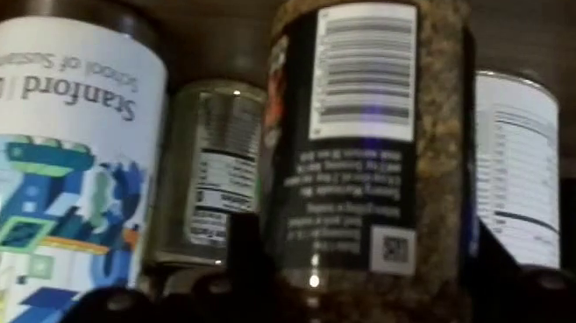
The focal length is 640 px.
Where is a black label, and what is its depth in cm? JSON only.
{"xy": [344, 72], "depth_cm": 14.5}
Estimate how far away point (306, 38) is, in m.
0.153
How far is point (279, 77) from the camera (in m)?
0.157
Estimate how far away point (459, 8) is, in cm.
15.4
